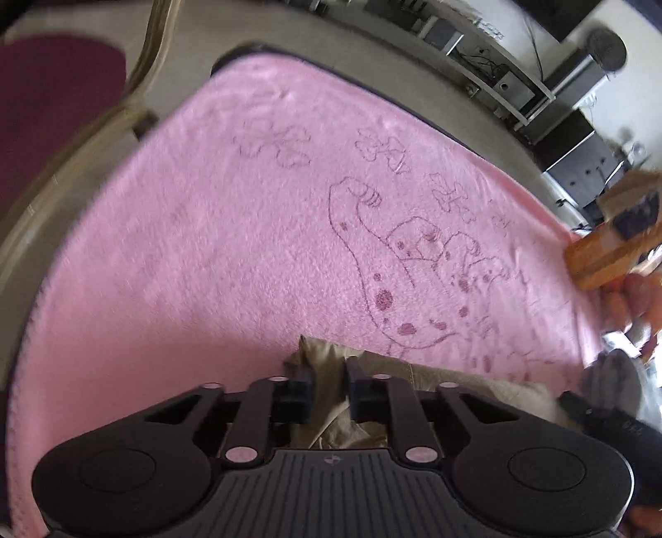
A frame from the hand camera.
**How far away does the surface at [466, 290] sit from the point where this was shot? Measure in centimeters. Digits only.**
26.2

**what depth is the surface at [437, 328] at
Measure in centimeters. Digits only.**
23.1

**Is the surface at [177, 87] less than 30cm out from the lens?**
no

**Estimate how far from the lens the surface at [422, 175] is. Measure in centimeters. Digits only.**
30.2

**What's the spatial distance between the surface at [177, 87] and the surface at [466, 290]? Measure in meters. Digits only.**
1.031

